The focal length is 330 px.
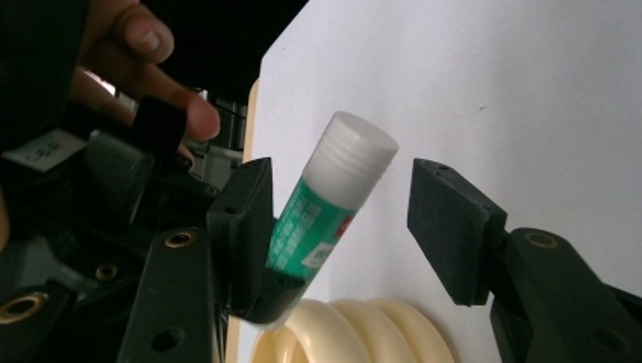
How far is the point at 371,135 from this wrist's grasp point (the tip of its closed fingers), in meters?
0.024

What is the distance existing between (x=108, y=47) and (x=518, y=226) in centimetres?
21.8

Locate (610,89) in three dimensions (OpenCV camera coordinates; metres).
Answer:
(0.144, -0.045, 0.161)

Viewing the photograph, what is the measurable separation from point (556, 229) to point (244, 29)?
1282 millimetres

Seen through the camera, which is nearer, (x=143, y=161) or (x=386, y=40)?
(x=143, y=161)

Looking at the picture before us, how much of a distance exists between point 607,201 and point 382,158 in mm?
123

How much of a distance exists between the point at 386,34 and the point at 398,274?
0.221 meters

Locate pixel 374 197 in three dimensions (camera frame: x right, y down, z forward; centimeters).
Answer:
(4.8, 1.4, 28.3)

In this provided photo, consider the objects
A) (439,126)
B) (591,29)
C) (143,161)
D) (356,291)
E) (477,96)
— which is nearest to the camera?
(143,161)

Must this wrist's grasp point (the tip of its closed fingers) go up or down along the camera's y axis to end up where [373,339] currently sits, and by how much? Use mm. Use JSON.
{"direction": "down", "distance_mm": 82}

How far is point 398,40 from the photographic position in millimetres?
297

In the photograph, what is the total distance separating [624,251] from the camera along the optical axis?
0.476 feet

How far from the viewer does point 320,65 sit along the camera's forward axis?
0.405m

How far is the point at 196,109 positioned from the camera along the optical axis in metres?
0.130

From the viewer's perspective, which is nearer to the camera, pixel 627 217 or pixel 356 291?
pixel 627 217

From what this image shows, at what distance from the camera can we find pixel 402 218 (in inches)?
9.98

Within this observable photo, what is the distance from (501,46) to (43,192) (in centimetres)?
25.1

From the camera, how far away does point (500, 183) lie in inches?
7.73

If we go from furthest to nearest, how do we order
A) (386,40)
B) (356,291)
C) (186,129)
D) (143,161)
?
(386,40) → (356,291) → (186,129) → (143,161)

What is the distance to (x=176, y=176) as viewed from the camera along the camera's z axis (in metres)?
0.147

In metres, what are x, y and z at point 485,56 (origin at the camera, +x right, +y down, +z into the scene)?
(0.113, -0.084, 0.221)

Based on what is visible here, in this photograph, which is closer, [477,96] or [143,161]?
[143,161]

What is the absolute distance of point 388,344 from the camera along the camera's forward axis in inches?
7.14

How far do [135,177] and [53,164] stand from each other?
0.029 meters

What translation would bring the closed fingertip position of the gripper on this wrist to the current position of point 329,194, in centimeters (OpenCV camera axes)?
(-0.7, -0.2, 0.3)

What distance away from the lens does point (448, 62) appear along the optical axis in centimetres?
24.5

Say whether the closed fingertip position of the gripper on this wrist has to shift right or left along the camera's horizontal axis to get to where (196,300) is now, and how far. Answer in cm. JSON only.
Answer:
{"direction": "left", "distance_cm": 3.2}
